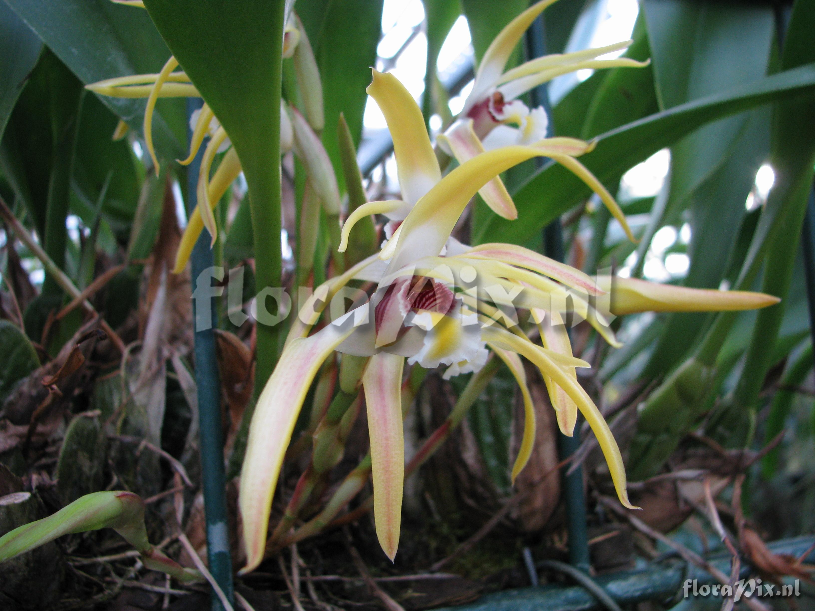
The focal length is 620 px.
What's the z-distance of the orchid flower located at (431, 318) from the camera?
around 10.7 cm
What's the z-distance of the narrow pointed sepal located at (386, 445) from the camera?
around 10.3 cm
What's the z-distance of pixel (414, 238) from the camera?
around 10.7 cm
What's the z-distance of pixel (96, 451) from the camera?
around 15.6 cm
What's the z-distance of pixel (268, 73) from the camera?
around 11.0 cm
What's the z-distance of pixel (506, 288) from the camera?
around 11.0 cm
